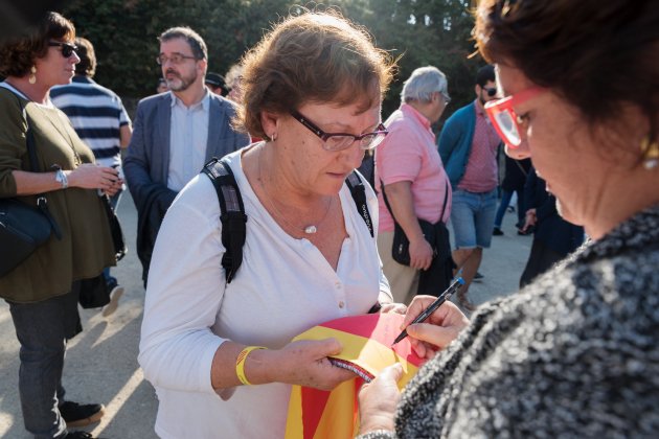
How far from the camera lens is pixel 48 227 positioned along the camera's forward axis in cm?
248

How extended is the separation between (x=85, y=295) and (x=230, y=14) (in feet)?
37.8

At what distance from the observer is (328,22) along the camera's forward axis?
1.68 m

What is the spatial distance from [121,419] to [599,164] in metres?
3.24

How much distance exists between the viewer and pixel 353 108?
5.44ft

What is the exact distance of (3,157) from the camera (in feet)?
7.69

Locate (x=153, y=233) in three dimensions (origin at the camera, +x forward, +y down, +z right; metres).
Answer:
(3.62, 0.10, -1.28)

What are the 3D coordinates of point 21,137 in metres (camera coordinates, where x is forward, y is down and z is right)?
(2.44, -0.40, -1.51)

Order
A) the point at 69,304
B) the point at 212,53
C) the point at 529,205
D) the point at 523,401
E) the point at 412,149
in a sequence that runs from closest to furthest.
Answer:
the point at 523,401 < the point at 69,304 < the point at 412,149 < the point at 529,205 < the point at 212,53

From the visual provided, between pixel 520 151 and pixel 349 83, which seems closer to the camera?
pixel 520 151

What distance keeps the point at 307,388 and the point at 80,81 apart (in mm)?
4029

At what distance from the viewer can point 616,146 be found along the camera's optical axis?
0.81 m

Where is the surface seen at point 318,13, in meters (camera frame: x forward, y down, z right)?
(1.86, -0.77, -0.04)

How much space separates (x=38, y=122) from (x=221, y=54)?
11.3 metres

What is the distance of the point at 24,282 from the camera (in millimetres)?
2494

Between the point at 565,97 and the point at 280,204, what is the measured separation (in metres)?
1.08

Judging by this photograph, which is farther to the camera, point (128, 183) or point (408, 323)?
point (128, 183)

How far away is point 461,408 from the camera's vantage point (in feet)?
2.47

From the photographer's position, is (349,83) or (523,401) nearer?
(523,401)

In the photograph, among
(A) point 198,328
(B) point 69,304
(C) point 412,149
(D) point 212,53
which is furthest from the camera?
(D) point 212,53

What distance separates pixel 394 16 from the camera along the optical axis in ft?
50.6

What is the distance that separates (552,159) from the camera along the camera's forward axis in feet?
3.01

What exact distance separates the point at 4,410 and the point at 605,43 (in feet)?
12.2
